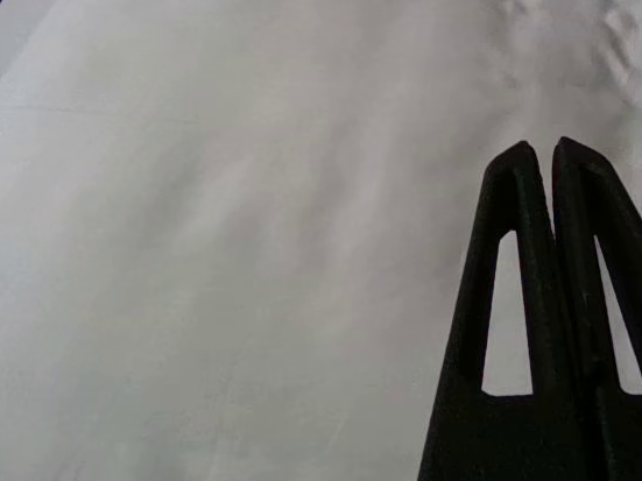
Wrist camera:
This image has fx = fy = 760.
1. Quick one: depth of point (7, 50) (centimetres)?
41.6 cm
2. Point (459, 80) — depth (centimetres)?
38.6 cm
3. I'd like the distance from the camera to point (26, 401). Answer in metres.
0.310 m
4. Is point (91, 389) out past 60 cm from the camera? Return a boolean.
false
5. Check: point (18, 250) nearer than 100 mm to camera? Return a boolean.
false
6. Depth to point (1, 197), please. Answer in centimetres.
35.9 cm
